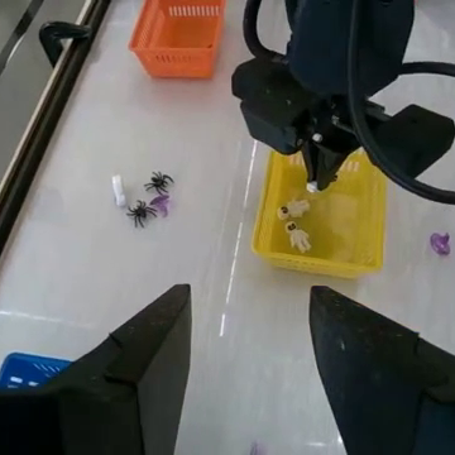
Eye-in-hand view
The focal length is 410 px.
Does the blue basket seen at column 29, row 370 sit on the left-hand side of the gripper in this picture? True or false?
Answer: True.
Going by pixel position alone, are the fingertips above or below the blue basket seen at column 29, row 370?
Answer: Above.
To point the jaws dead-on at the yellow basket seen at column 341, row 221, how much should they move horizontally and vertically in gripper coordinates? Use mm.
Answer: Right by 122 millimetres and down by 81 millimetres.
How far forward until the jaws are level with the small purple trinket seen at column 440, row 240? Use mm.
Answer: About 286 millimetres.
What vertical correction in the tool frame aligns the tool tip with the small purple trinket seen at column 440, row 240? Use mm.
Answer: Down by 93 millimetres.
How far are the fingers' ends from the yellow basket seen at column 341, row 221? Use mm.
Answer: About 342 millimetres.
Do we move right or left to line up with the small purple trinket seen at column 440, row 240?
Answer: Right.
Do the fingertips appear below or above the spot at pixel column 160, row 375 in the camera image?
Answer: Above.
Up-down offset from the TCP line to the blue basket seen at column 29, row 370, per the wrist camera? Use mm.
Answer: Down by 182 millimetres.
